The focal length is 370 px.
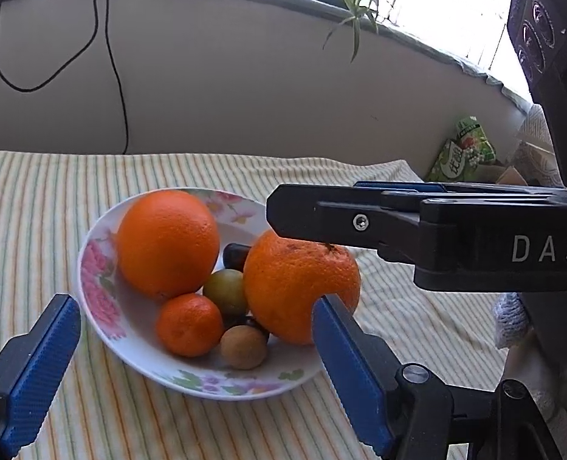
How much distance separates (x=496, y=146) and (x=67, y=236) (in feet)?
3.798

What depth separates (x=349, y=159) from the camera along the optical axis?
2.536 ft

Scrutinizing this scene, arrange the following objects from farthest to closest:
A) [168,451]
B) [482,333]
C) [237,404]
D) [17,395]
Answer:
[482,333] > [237,404] > [168,451] > [17,395]

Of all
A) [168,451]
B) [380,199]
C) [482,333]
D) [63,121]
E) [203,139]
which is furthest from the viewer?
[203,139]

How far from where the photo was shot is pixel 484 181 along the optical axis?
84.0 cm

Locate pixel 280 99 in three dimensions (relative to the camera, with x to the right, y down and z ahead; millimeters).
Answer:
(0, -218, 605)

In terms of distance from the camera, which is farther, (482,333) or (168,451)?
(482,333)

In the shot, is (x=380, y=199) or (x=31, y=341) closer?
(x=31, y=341)

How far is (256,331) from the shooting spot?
0.202 metres

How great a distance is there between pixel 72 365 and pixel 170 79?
17.48 inches

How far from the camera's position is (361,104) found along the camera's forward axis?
0.687 meters

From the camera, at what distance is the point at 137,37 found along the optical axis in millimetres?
433

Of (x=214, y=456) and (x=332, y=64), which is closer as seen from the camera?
(x=214, y=456)

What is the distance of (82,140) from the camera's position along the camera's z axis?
0.494 meters

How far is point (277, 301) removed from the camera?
0.193 m

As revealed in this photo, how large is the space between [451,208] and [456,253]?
0.012 meters

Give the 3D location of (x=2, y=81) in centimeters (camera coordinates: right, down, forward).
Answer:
(-37.4, -20.3, 37.3)

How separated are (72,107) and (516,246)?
546 mm

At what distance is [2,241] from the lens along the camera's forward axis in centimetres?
21.6

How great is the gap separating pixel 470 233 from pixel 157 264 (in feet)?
0.528

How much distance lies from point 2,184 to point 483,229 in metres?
0.337

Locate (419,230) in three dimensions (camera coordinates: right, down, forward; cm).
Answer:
(3.7, 0.1, 9.8)

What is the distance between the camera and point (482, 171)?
81.9 centimetres
